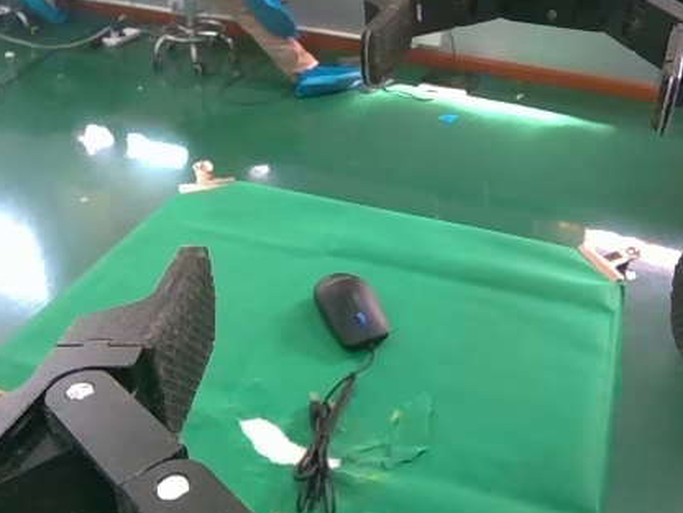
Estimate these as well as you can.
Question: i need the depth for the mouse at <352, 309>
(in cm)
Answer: Roughly 73.2 cm.

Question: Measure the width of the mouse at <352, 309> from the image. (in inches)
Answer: Somewhere near 2.3 in.

